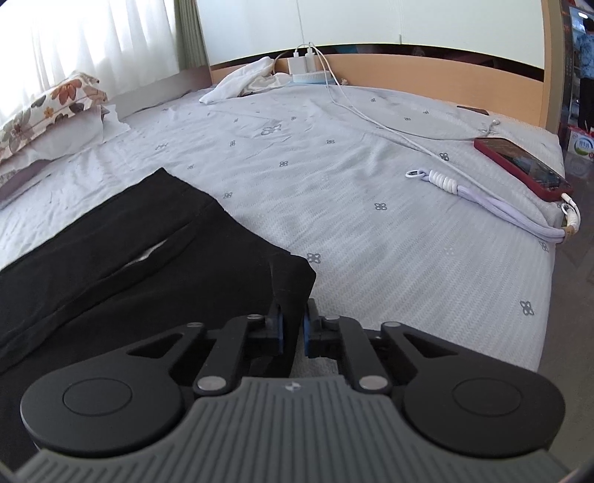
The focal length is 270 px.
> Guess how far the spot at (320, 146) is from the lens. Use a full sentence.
The spot at (320, 146) lies at roughly 367 mm from the camera.
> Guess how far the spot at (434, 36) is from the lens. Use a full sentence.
The spot at (434, 36) lies at roughly 487 mm from the camera.
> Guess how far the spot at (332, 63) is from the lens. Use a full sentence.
The spot at (332, 63) lies at roughly 761 mm from the camera.
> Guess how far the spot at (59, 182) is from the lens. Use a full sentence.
The spot at (59, 182) lies at roughly 581 mm from the camera.
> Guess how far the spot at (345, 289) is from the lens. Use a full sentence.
The spot at (345, 289) lies at roughly 179 mm from the camera.
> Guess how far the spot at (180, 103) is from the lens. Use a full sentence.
The spot at (180, 103) lies at roughly 1115 mm from the camera.
